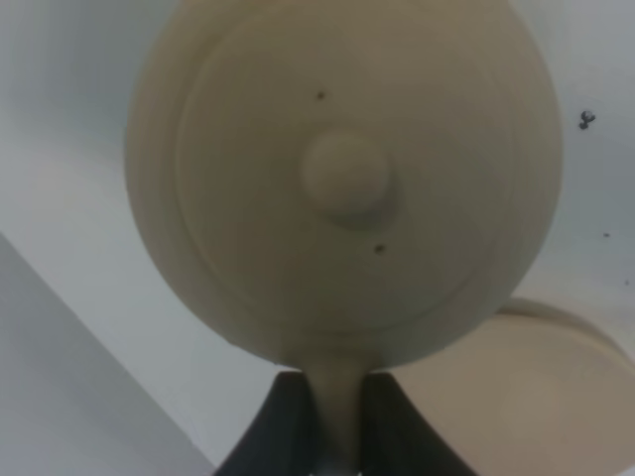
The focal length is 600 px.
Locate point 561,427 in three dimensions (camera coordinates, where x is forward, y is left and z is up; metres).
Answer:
(0.246, -0.099, -0.078)

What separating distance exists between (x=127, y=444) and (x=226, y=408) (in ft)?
0.216

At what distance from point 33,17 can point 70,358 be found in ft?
0.557

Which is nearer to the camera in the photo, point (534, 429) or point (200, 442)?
point (534, 429)

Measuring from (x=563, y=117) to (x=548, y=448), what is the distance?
0.143m

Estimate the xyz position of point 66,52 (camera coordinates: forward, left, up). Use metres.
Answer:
(0.220, 0.090, 0.066)

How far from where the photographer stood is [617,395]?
23.2 centimetres

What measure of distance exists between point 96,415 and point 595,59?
0.288m

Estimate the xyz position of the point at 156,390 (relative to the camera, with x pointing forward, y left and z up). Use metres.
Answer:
(0.316, 0.083, -0.081)

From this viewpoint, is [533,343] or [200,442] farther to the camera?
[200,442]

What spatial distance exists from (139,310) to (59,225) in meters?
0.053

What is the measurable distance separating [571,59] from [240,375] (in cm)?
20.5

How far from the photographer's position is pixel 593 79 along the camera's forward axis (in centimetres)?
17.3

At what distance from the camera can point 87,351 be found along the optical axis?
0.305 meters

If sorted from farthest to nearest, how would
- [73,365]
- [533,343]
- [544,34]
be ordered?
[73,365] > [533,343] > [544,34]

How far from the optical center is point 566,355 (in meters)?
0.231

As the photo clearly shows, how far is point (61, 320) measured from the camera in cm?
29.8

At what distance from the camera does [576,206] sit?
0.202 metres

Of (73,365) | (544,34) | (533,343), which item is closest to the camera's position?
(544,34)

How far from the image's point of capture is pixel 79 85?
22.8 centimetres

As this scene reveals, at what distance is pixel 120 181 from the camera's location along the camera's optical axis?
0.252 meters

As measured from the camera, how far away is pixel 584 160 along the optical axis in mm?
190
